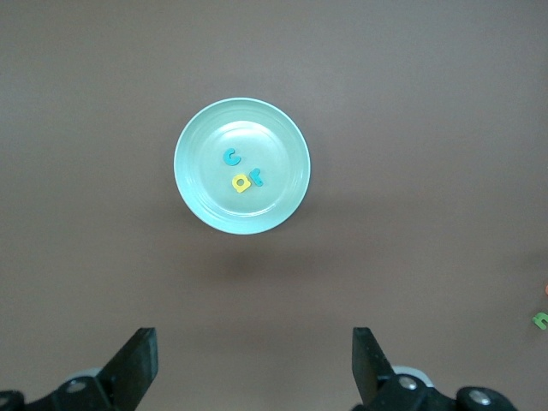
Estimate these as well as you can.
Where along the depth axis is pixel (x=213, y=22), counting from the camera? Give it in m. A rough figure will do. 0.46
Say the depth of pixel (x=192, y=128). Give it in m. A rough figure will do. 0.47
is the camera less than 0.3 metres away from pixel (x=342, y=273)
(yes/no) No
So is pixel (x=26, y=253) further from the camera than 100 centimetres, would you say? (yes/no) No
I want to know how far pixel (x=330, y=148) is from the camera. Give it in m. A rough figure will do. 0.50
